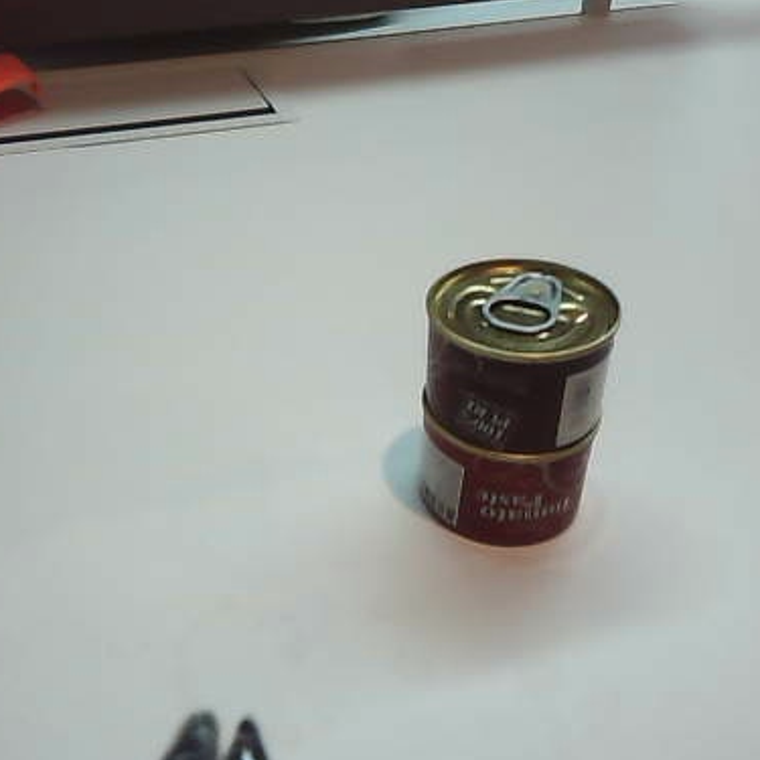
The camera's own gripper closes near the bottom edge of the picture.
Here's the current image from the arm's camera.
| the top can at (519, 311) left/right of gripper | Right |
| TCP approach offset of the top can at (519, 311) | 17.6 centimeters |
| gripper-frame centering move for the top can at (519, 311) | 6.7 centimeters to the right, 2.9 centimeters down |
